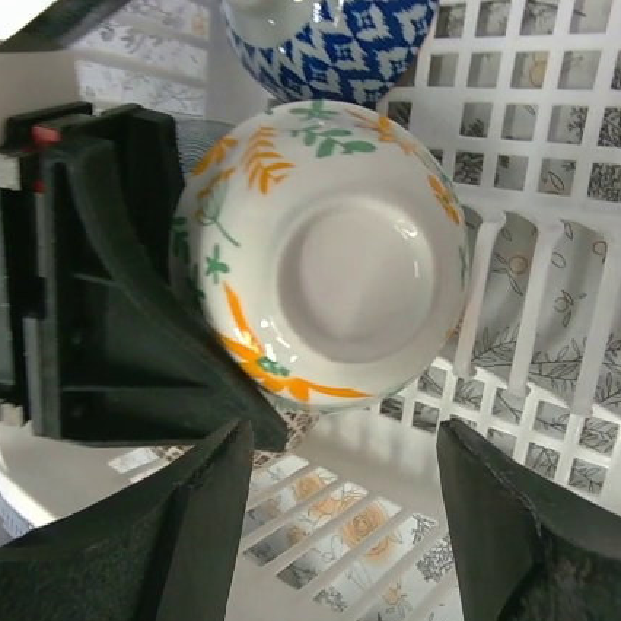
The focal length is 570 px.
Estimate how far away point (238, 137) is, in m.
0.19
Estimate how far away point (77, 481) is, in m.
0.27
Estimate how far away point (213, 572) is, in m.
0.11
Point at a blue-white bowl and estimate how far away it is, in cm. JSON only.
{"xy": [330, 44], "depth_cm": 23.7}
